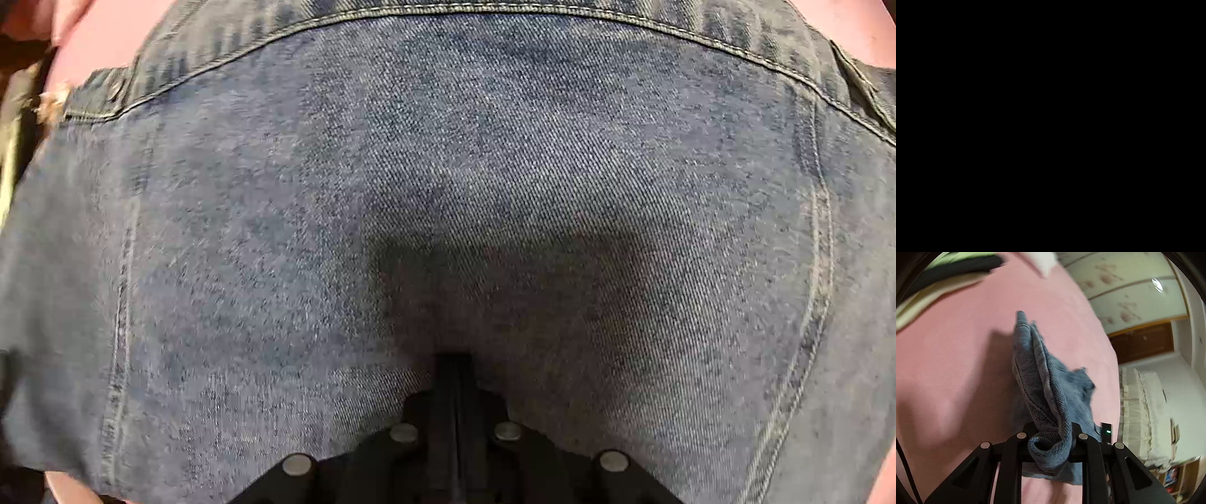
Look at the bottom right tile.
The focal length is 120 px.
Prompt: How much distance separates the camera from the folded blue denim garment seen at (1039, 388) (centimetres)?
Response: Roughly 9.7 centimetres

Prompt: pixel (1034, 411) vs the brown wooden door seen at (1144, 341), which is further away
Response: The brown wooden door seen at (1144, 341)

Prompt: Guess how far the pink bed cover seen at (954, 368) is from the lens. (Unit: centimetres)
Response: Roughly 11.2 centimetres

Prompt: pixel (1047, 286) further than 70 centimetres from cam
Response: No

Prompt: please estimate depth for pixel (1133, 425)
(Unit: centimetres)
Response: Roughly 109.0 centimetres

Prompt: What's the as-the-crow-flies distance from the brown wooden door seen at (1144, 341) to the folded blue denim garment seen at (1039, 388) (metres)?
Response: Roughly 2.933 metres

